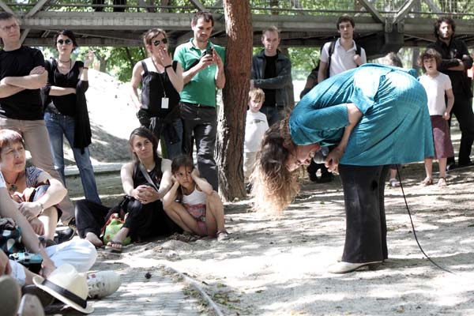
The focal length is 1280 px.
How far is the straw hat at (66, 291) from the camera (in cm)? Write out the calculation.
Edge pixels: (34, 276), (92, 311)
True size ≈ 35.4 cm
Size in the image = √((92 − 34)² + (311 − 276)²) = 68 px
Depth = focal length × true size / size in the image = 1280 × 35.4 / 68 = 666.4 cm
